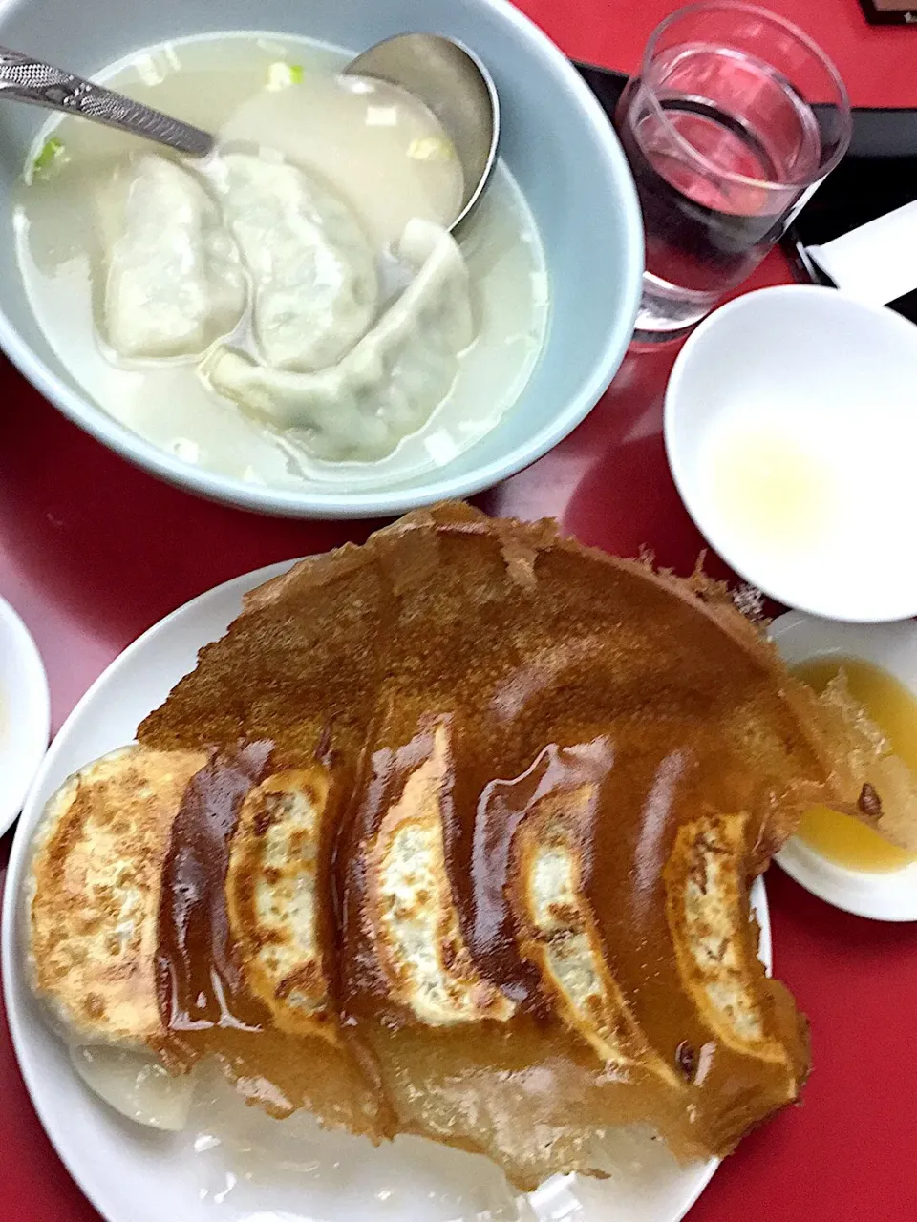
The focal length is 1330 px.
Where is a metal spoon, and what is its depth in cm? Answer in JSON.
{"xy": [444, 98], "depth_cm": 40.7}
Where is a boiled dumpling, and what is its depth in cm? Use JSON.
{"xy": [373, 367], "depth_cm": 38.3}
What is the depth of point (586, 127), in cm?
38.0
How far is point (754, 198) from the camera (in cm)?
38.1
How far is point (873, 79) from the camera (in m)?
0.468
